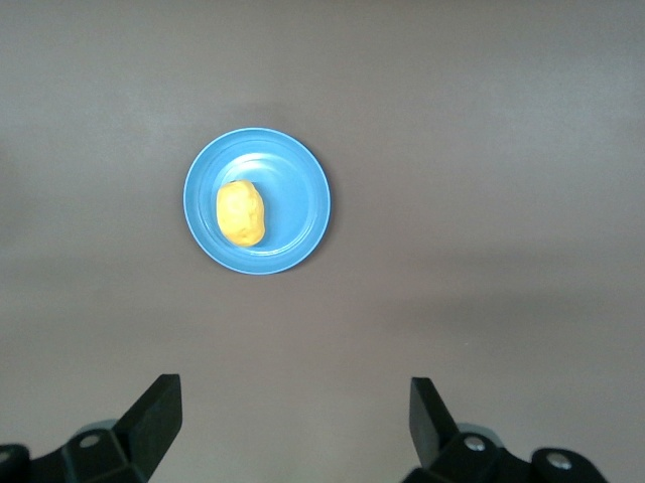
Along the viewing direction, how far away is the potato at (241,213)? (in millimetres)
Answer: 504 mm
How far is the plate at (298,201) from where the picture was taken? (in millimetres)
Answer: 540 mm
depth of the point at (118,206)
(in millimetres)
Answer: 555 mm
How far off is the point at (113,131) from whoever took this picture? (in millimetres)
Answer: 537 mm
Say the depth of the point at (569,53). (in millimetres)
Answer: 508 mm
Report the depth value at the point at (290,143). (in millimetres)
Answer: 520 mm
